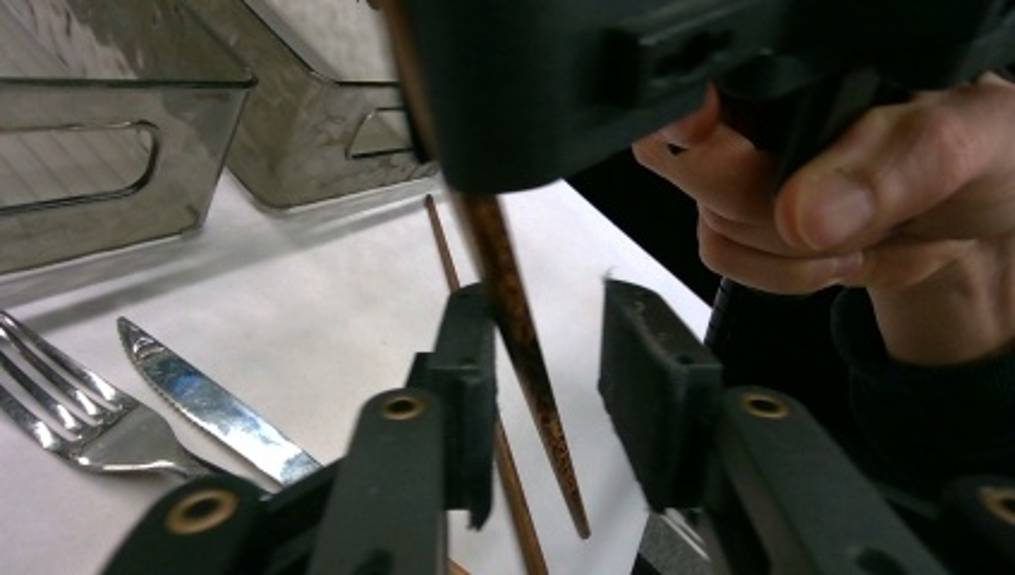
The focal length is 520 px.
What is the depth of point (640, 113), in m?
0.055
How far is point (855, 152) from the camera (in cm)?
7.8
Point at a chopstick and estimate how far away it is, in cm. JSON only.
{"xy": [506, 461], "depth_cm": 23.6}
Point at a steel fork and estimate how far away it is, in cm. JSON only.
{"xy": [106, 432], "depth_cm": 15.5}
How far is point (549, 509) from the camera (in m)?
0.234
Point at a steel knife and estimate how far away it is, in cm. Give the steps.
Position in the image: (209, 406)
Edge pixels: (196, 425), (223, 388)
Size in pixels = √((223 - 196)² + (425 - 388)²) = 46 px
Actual size ≈ 1.5 cm
Distance from the camera = focal length · actual size / size in pixels = 520 · 1.5 / 46 = 17.0 cm
